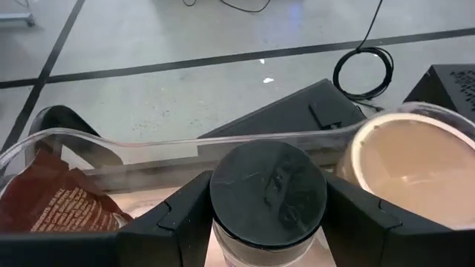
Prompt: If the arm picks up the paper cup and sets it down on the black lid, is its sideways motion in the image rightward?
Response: no

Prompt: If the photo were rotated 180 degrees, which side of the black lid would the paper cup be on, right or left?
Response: left

